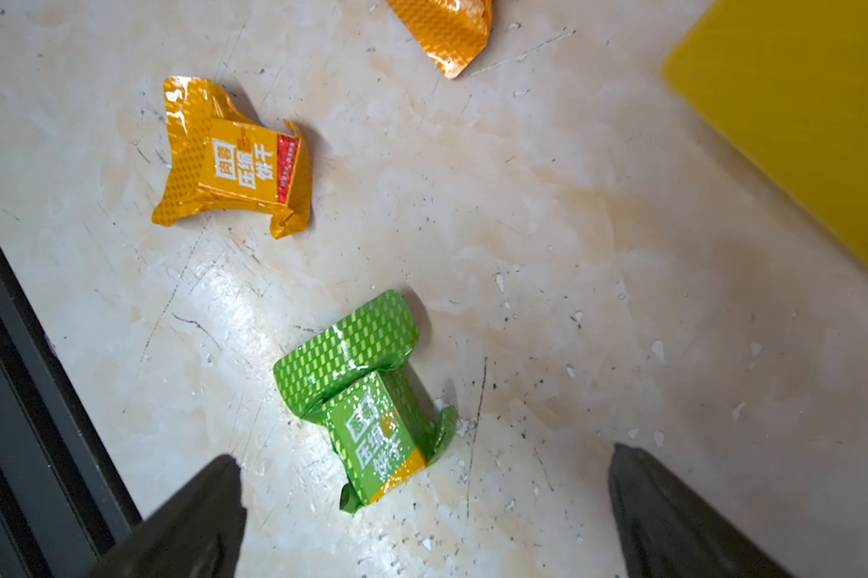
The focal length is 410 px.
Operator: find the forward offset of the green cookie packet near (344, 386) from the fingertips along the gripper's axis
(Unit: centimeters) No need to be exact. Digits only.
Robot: 7
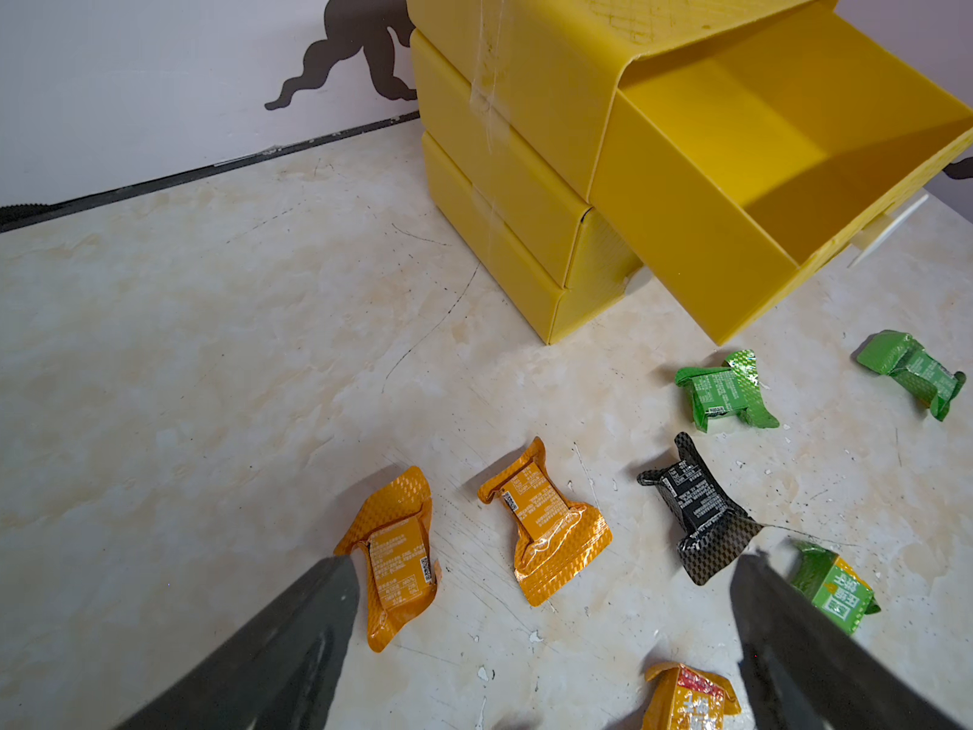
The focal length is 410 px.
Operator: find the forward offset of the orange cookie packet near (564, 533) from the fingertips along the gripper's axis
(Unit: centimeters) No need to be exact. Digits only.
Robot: 14
